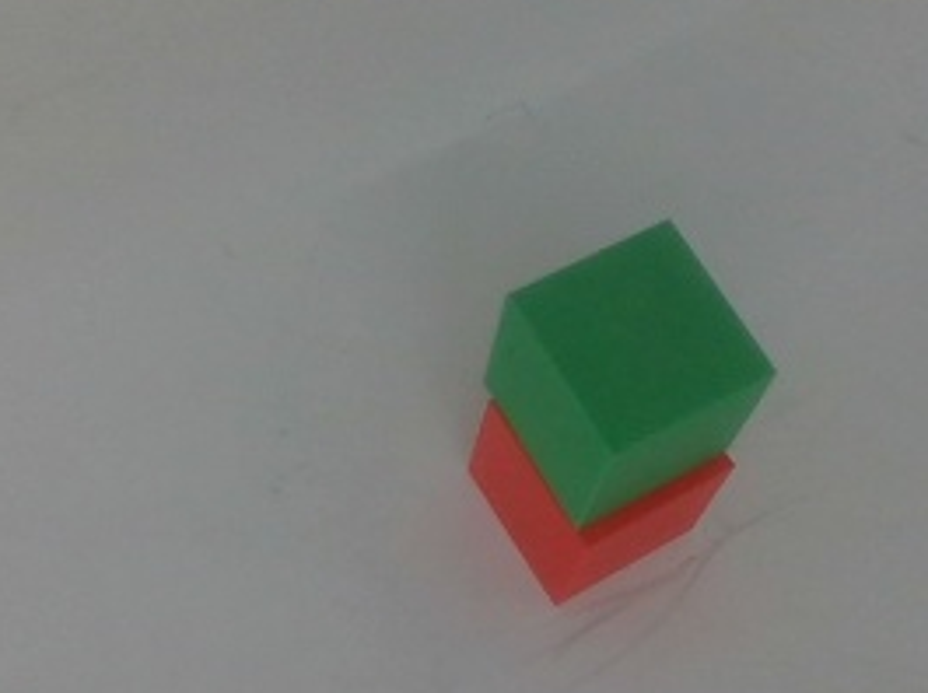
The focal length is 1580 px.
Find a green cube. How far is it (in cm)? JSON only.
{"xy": [632, 372], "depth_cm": 37.9}
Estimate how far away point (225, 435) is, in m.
0.487
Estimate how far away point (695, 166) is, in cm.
55.4
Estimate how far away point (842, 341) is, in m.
0.522
